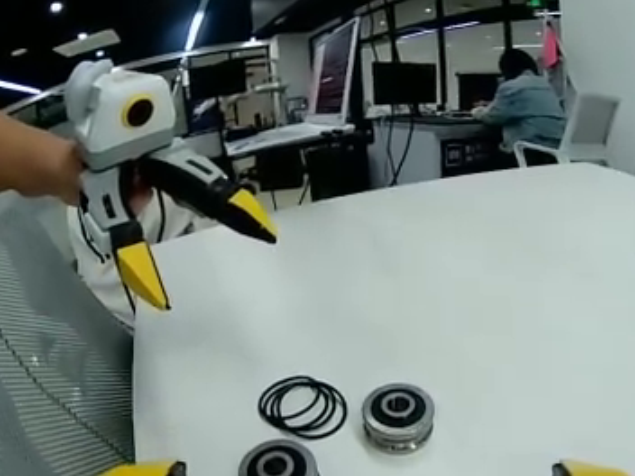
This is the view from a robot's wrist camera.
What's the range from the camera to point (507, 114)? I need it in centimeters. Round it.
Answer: 181
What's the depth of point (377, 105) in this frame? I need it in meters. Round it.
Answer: 2.50
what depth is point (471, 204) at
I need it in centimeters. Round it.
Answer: 59
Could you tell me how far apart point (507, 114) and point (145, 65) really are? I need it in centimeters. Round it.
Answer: 471
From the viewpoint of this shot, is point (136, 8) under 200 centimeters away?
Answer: no
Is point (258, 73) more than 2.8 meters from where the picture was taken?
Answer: yes
